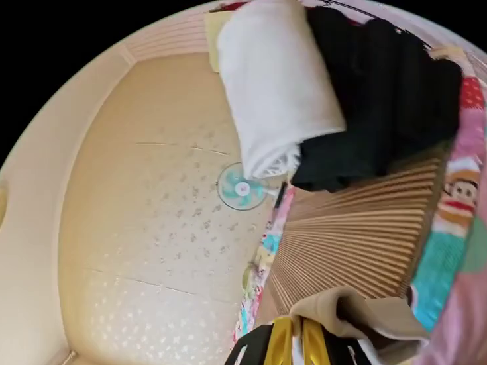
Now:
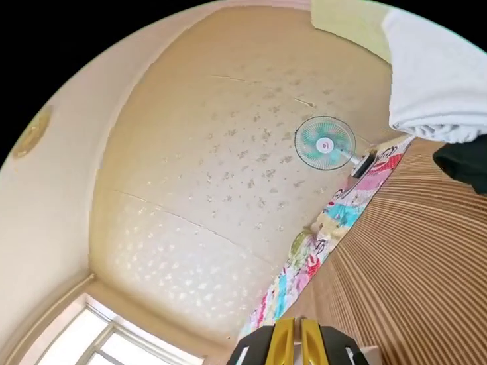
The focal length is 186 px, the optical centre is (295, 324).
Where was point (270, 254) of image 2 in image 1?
[227, 295]
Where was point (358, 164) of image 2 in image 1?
[276, 195]
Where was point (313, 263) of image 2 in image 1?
[259, 291]
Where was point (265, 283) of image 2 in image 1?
[230, 322]
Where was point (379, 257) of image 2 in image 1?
[290, 273]
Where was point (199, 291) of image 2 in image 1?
[174, 346]
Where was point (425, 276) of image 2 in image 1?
[311, 277]
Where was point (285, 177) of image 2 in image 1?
[221, 224]
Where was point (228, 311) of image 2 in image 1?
[206, 356]
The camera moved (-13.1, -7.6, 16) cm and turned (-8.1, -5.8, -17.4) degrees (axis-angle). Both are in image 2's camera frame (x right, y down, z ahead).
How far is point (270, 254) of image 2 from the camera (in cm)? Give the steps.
Match in image 1: (227, 295)
Lens distortion: small
Without the rotation = (227, 295) rotated by (8.1, 5.8, 17.4) degrees = (261, 252)
Disparity in x = 261 - 270 = -9 px, too small to triangulate
Depth: about 176.9 cm
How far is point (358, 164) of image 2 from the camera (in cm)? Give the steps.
Match in image 1: (276, 195)
Lens distortion: too large to triangulate
Depth: about 100.0 cm
